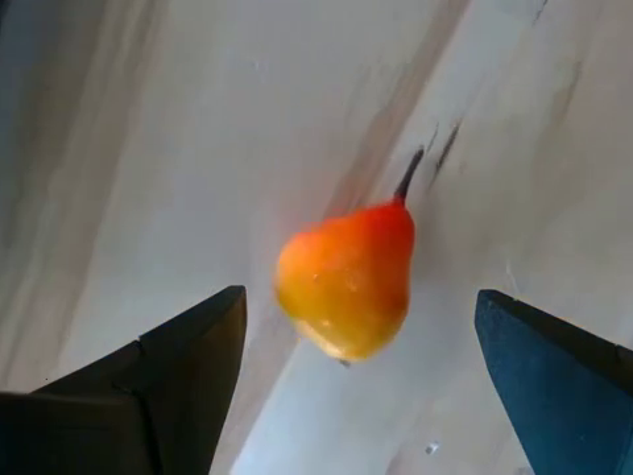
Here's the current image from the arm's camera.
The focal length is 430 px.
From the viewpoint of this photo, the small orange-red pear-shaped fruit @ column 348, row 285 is 87 mm away.
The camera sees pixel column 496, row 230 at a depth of 112 mm.
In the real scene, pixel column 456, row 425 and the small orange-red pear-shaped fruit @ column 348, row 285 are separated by 71 mm, point to point.
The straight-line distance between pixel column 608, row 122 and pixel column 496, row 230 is 38 mm.
